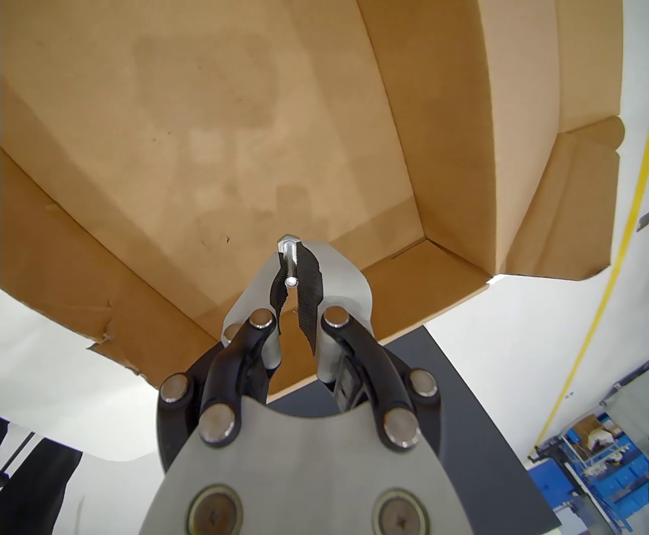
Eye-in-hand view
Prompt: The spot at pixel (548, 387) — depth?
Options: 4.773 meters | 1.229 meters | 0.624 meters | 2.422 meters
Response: 2.422 meters

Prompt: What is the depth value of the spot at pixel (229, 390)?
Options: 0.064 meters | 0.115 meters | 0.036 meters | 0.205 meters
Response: 0.064 meters

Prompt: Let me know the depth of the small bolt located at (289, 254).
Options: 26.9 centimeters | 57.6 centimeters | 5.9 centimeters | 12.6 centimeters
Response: 12.6 centimeters

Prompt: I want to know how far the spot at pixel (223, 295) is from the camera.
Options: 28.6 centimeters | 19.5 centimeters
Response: 19.5 centimeters

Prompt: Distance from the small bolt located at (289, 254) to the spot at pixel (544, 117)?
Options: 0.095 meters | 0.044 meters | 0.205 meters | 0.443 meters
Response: 0.205 meters

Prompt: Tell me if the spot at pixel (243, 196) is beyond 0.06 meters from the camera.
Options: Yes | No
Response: Yes

